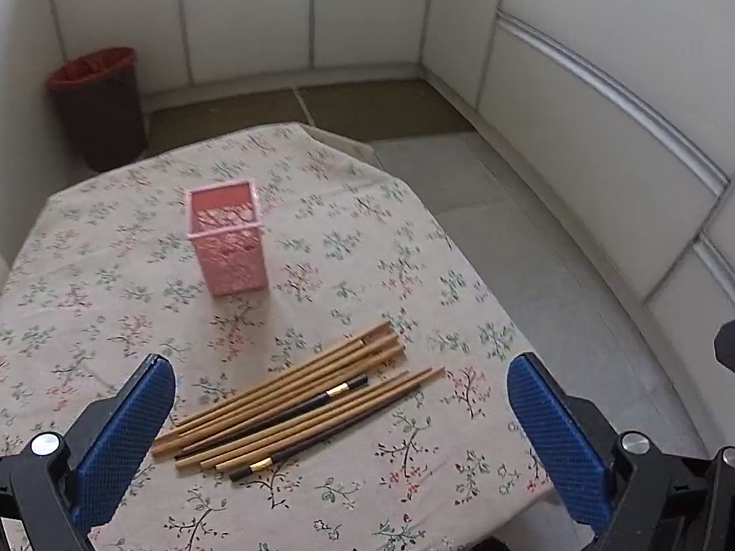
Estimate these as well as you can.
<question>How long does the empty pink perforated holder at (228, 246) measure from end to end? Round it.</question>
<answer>That's around 5 in.</answer>
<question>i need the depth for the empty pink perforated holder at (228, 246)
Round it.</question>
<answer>Somewhere near 14 in.</answer>
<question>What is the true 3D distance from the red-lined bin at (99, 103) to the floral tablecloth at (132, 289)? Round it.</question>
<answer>I get 27 in.</answer>
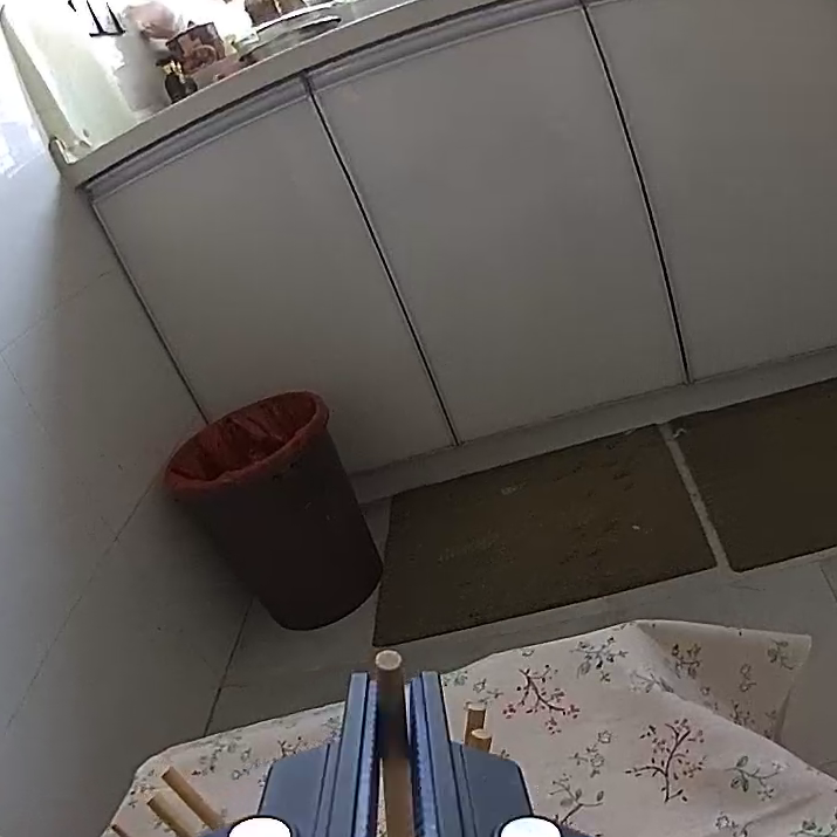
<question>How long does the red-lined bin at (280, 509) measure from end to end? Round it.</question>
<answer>That's around 15 in.</answer>
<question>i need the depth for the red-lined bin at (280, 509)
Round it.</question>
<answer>Somewhere near 39 in.</answer>
